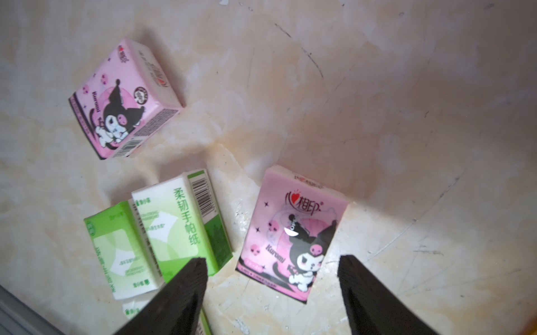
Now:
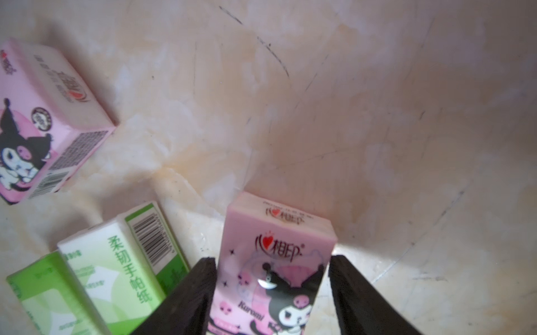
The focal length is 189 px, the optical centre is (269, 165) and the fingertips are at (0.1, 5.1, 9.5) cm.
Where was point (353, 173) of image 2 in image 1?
[368, 157]
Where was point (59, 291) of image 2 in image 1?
[125, 231]
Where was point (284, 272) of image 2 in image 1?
[305, 223]
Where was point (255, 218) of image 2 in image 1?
[287, 179]
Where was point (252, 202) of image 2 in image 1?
[285, 170]
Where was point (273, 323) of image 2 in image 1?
[292, 266]
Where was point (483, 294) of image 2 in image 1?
[473, 269]
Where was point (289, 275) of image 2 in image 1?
[309, 226]
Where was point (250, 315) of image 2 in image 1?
[274, 257]
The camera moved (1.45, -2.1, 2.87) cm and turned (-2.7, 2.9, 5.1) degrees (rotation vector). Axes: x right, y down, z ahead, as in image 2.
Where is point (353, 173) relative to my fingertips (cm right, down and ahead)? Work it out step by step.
Match in image 1: (368, 157)
Lens distortion: small
With the camera's turn undone = (368, 157) rotated by (2.7, -2.9, -5.1) degrees = (355, 140)
Disparity in y = 140 - 173 = -33 px
Pixels from centre = 140 - 165 = -25 px
Depth = (focal length * move down - pixels from centre * move ahead) / disparity = (189 * (-2.1) - (-25) * 2.87) / (-33) = (-396.9 - (-71.75)) / (-33) = -325.15 / (-33) = 9.9 cm
Right of the camera = (x - centre x) * depth / focal length = (353 - 269) * 9.9 / 189 = 4.4 cm
Down from the camera = (y - centre y) * depth / focal length = (173 - 165) * 9.9 / 189 = 0.4 cm
Offset = (right, down, depth) - fingertips = (4.4, 0.4, 9.9) - (0.1, 5.1, 9.5) = (4.3, -4.7, 0.4) cm
Between the fingers? no
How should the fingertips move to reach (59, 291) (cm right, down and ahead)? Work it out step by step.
Match in image 1: (125, 231)
Lens distortion: small
With the camera's turn undone = (125, 231) rotated by (2.7, -2.9, -5.1) degrees = (118, 237)
Disparity in x = 118 - 59 = 59 px
Pixels from centre = 118 - 269 = -151 px
Depth = (focal length * move right - pixels from centre * move ahead) / disparity = (189 * 1.45 - (-151) * 2.87) / 59 = (274.05 - (-433.37)) / 59 = 707.42 / 59 = 12.0 cm
Right of the camera ~ -13.4 cm
Down from the camera ~ 7.5 cm
Offset = (right, down, depth) - fingertips = (-13.4, 7.5, 12.0) - (0.1, 5.1, 9.5) = (-13.5, 2.4, 2.5) cm
Between the fingers? no
